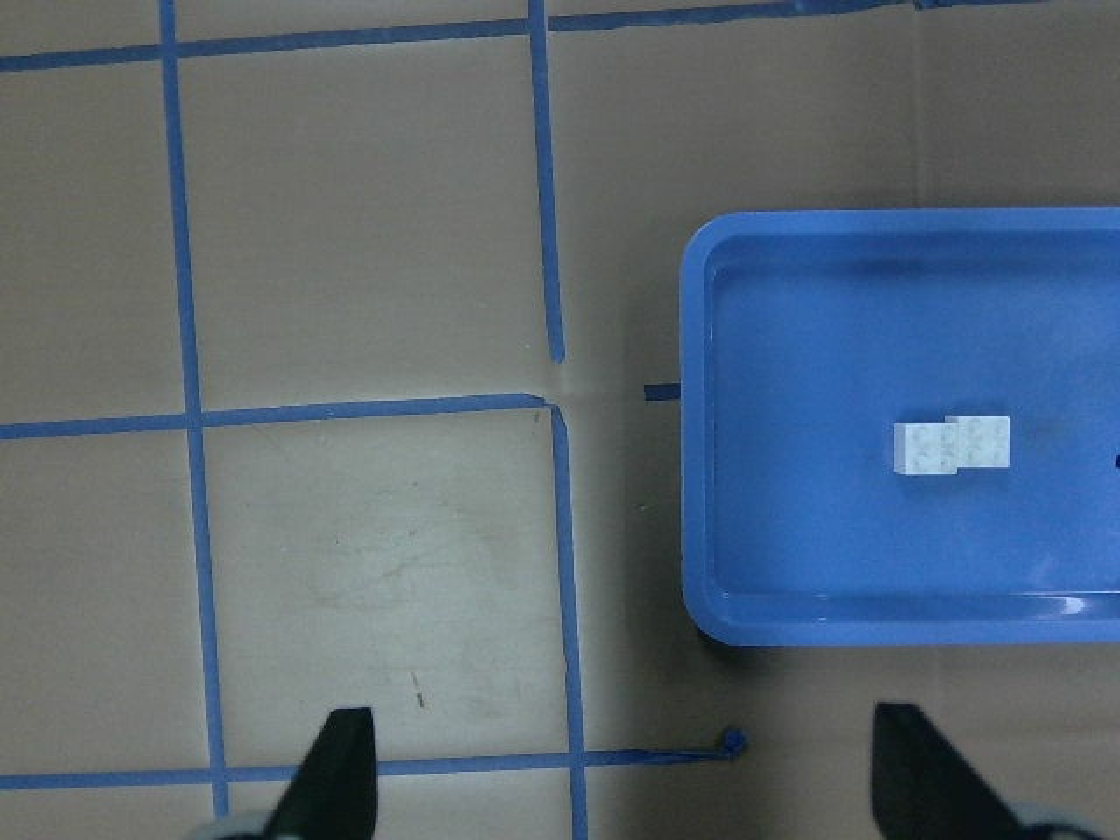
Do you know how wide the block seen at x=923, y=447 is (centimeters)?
Roughly 3.6 centimeters.

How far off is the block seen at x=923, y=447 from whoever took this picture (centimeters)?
Roughly 50.6 centimeters.

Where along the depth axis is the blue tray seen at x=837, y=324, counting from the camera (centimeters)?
Roughly 52.3 centimeters.

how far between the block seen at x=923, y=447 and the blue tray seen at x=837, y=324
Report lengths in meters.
Roughly 0.093 meters.

